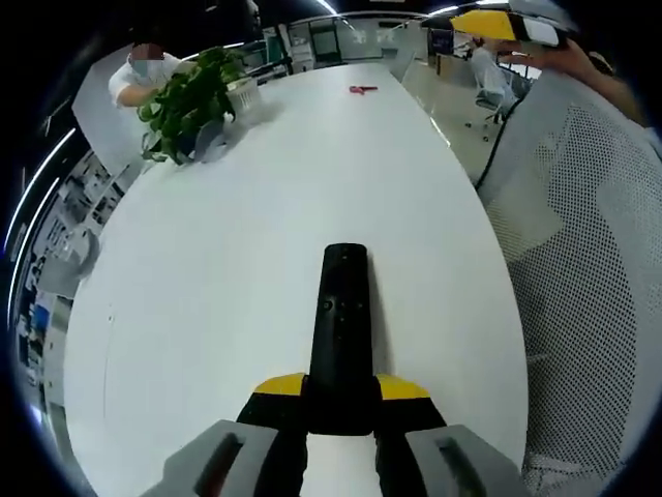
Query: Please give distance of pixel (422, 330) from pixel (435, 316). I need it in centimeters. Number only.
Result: 1.7
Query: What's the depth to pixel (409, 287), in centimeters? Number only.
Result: 18.0
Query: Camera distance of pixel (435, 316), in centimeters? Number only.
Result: 16.3
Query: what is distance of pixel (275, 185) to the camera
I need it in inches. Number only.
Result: 11.1
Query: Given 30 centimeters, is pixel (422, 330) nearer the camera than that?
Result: yes
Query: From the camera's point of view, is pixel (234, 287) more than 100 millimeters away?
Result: yes
